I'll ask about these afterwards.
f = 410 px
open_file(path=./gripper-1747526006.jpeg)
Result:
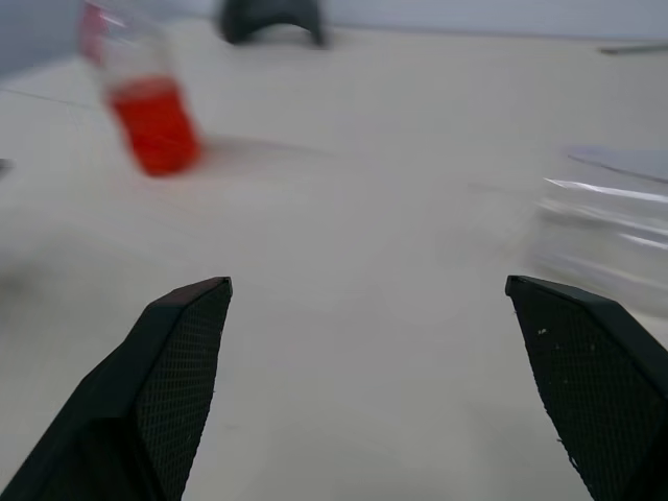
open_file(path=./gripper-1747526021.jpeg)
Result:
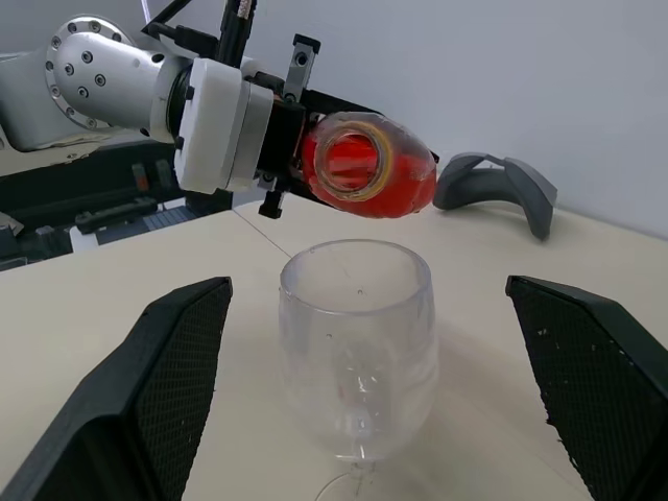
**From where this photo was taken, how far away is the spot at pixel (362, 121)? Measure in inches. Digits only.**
7.0

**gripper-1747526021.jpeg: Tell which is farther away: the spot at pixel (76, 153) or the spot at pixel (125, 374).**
spot at pixel (76, 153)

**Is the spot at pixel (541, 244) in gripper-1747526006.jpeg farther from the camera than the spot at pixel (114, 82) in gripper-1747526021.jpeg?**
Yes

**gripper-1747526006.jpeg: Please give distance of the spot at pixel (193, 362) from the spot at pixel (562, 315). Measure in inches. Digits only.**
2.8

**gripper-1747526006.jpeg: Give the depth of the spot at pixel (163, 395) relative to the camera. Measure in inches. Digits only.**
2.5

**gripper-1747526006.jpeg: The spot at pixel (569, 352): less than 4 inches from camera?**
Yes

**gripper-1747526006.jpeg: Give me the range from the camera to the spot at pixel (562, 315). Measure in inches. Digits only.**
3.2

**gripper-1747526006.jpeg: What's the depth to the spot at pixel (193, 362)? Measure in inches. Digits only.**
3.0

